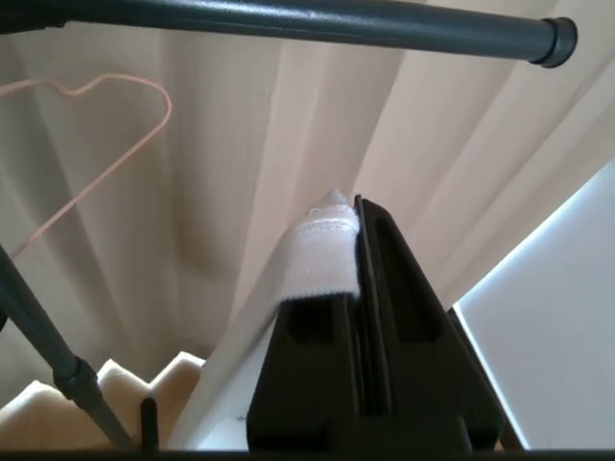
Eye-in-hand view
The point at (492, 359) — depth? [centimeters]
Around 132.0 cm.
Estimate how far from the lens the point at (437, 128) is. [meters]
Maybe 0.645 m.
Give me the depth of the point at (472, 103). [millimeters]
Estimated at 618 mm.
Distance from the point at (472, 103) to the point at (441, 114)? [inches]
Best guess: 1.9 in.
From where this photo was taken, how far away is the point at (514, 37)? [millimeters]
Roughly 198 mm.
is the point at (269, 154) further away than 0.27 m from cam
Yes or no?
yes
